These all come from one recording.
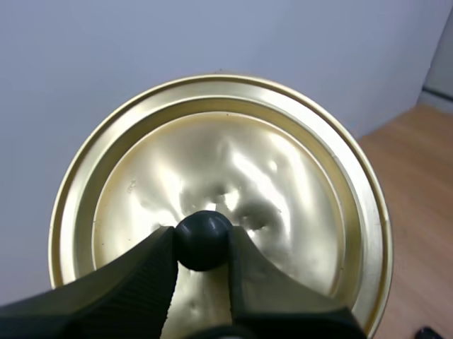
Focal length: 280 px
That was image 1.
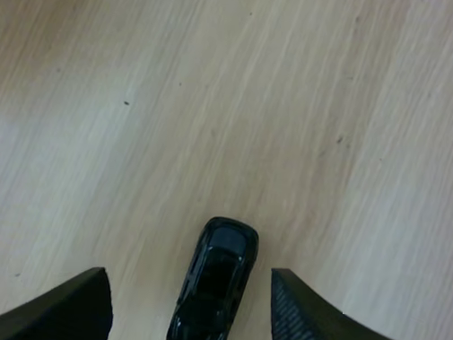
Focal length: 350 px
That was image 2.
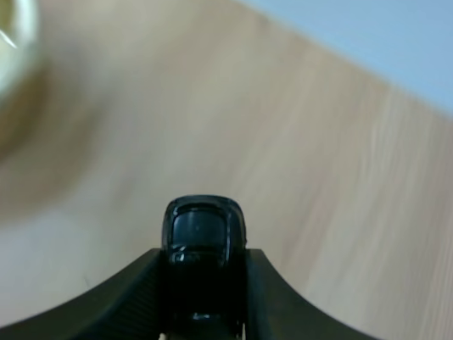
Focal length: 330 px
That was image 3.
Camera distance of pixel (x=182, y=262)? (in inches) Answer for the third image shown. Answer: 4.2in.
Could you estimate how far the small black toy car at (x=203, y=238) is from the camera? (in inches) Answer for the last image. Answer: 4.2in.
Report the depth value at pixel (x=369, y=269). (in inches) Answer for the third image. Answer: 8.9in.
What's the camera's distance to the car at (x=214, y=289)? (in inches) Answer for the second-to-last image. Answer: 5.9in.
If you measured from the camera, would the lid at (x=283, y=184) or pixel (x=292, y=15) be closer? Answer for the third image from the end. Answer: The lid at (x=283, y=184).
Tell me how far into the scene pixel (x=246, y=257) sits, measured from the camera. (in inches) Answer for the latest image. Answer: 4.4in.
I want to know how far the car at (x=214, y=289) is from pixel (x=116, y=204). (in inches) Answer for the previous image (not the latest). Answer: 2.6in.
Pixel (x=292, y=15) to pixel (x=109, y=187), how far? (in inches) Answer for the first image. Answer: 12.6in.
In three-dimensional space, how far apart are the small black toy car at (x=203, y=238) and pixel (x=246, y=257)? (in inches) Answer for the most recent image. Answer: 0.7in.
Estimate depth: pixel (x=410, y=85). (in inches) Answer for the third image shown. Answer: 11.4in.
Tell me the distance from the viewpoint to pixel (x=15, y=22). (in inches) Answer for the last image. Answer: 7.1in.
